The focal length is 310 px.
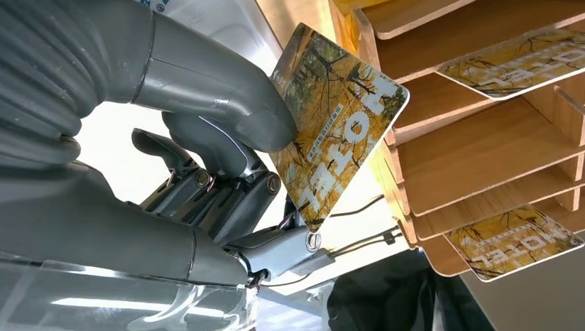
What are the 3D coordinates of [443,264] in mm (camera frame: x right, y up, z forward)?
(107, -70, 214)

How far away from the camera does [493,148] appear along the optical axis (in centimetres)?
19.5

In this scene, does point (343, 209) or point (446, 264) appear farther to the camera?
point (343, 209)

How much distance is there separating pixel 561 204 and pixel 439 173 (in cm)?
9.1

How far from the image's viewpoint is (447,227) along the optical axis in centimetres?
19.6

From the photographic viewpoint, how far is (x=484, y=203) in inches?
7.76

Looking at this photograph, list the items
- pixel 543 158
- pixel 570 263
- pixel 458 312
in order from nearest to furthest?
pixel 543 158 < pixel 570 263 < pixel 458 312

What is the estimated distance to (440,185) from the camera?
19.4 cm

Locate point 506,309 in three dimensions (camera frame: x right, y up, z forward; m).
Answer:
(0.214, -0.144, 0.301)

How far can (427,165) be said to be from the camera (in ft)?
0.681

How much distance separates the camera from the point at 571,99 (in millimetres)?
169

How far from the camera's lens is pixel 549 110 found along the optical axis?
189 mm

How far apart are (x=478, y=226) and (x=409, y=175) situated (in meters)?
0.052

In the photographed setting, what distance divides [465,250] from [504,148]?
0.227 ft

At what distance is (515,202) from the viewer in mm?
191

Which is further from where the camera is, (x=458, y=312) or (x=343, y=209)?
(x=458, y=312)

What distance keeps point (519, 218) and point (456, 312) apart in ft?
2.429

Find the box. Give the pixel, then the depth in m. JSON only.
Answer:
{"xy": [476, 136], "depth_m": 0.206}
